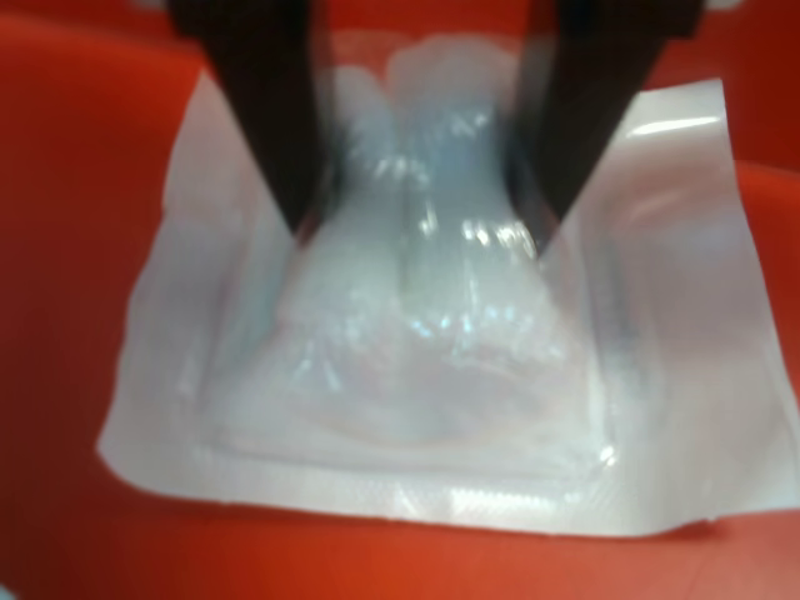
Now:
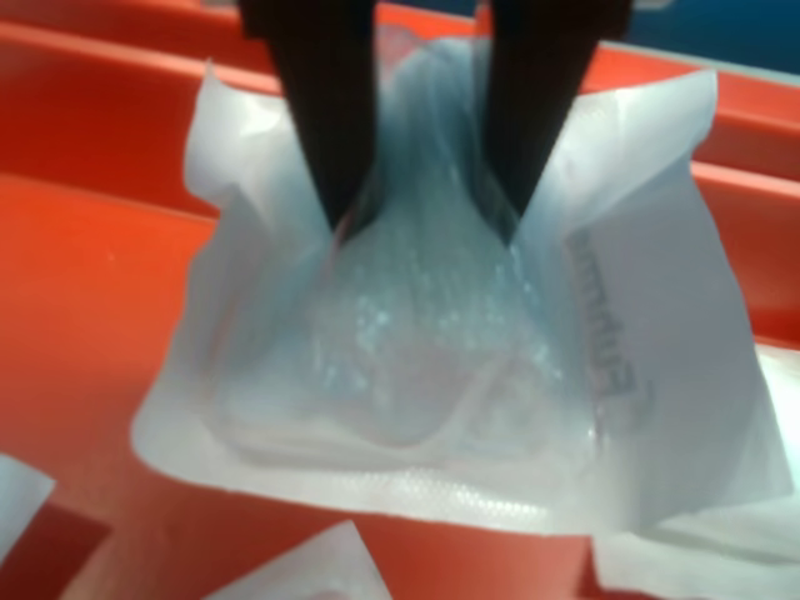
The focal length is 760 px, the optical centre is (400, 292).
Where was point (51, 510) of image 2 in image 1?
out of view
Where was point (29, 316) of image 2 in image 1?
[40, 235]
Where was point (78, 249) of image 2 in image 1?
[137, 125]
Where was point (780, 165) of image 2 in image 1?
out of view
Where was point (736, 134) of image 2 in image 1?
out of view
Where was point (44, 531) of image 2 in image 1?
out of view
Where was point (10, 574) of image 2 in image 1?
out of view
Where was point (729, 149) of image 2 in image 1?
out of view
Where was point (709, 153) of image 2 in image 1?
out of view
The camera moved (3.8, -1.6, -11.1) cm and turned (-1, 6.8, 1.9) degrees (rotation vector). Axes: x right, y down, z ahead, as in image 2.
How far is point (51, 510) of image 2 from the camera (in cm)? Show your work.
Match in image 1: out of view, so can't triangulate
Depth ≈ 19.6 cm
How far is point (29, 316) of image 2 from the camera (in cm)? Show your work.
Match in image 1: (40, 235)
Lens distortion: small
Without the rotation = (40, 235) rotated by (1, -6.8, -1.9) degrees = (-80, 232)
Shift in x = -80 - 29 = -109 px
Pixels from centre = -80 - 400 = -480 px
Depth = (focal length * move right - pixels from centre * move ahead) / shift = (760 * 3.8 - (-480) * (-11.1)) / (-109) = (2888 - 5328) / (-109) = -2440 / (-109) = 22.4 cm
